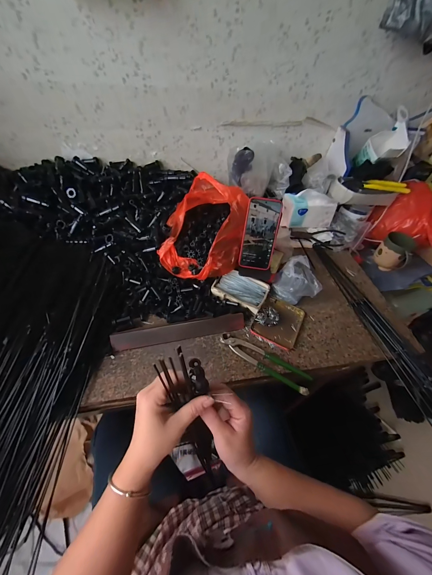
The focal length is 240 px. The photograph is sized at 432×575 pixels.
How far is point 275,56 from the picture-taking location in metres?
0.60

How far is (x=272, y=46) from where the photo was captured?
1.923ft

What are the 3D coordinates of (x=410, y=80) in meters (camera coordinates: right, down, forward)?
(0.573, -0.610, 0.697)

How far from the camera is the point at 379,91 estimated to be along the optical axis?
704 mm

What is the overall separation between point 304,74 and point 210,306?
2.235 ft

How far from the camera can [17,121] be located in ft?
2.04

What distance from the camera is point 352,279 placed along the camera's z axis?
67.1 centimetres

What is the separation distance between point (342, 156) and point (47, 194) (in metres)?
0.88

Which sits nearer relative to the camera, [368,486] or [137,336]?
[137,336]

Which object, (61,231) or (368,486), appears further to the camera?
(368,486)

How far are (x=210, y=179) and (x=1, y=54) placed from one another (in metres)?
0.53

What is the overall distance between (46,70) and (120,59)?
17.6 centimetres

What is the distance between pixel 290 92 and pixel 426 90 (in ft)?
1.43

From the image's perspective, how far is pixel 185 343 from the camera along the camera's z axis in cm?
51.1

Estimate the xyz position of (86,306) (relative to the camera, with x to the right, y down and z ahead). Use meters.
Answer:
(-0.266, 0.040, 0.488)

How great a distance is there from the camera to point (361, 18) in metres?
0.57

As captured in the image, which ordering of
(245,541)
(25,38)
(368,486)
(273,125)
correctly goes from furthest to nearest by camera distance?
1. (368,486)
2. (273,125)
3. (25,38)
4. (245,541)

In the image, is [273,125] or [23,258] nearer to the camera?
[23,258]

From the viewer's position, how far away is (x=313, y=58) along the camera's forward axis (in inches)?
24.54

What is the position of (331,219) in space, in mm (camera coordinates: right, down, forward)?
(362, -214, 746)

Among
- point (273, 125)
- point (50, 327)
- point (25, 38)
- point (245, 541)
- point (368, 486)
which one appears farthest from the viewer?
point (368, 486)

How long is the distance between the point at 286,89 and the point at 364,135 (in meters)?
0.30

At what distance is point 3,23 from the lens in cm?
49.5
